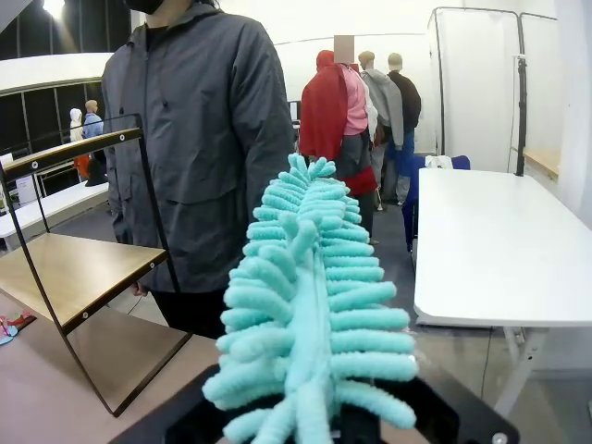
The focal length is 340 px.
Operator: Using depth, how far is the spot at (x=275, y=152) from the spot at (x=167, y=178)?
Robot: 21.6 cm
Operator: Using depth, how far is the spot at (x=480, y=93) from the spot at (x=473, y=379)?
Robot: 335.8 cm
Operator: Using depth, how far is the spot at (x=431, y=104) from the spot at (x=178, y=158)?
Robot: 447.4 cm
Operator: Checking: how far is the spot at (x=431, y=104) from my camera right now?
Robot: 417.1 cm
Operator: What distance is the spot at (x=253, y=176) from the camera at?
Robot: 64.5 cm
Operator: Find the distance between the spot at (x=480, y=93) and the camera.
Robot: 326.7 cm
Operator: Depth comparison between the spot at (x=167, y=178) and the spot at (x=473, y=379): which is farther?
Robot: the spot at (x=473, y=379)
